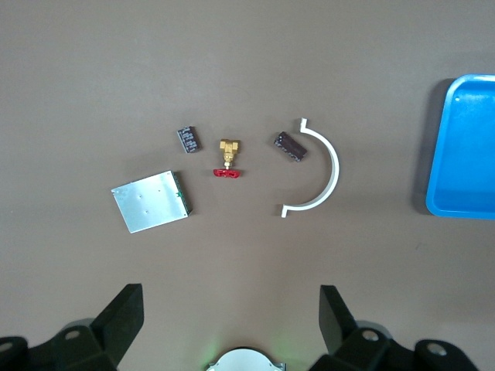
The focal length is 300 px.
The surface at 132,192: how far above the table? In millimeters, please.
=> 38
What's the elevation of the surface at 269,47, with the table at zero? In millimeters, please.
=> 0
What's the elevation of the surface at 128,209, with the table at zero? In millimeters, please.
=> 37
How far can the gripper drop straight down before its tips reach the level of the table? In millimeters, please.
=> 456
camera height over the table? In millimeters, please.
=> 600
